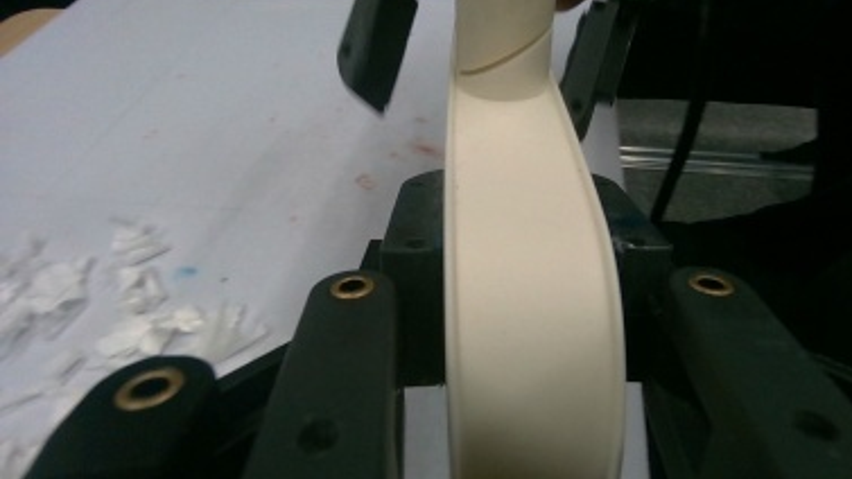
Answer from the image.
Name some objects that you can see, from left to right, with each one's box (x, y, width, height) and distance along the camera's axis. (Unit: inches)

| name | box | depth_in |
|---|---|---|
| crumpled white paper | [0, 237, 95, 122] | 9.7 |
| crumpled white paper | [43, 348, 45, 36] | 8.7 |
| crumpled white paper | [111, 221, 61, 46] | 10.6 |
| crumpled white paper | [118, 267, 49, 47] | 9.7 |

